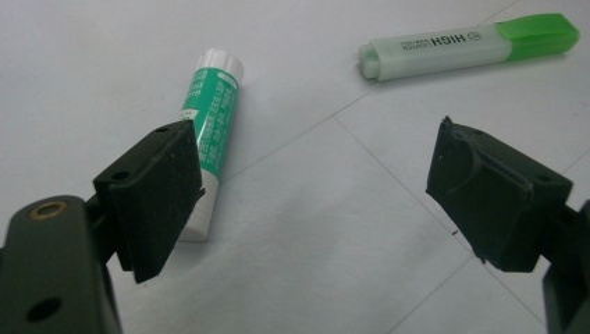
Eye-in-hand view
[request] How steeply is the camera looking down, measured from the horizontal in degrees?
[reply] 61
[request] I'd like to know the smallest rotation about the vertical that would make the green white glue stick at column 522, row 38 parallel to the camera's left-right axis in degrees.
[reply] 9
